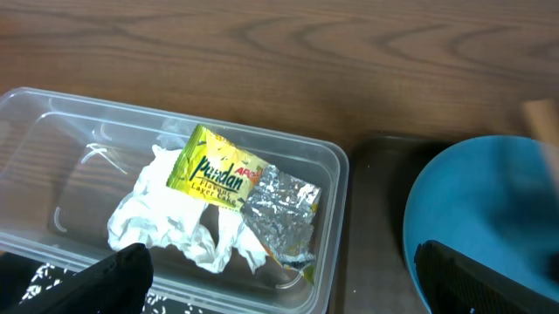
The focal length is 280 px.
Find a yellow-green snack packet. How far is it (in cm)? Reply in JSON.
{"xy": [219, 170], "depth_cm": 24.2}
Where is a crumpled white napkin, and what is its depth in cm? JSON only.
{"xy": [175, 219], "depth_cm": 25.4}
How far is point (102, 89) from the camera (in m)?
0.380
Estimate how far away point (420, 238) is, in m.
0.260
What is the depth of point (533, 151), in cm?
26.2
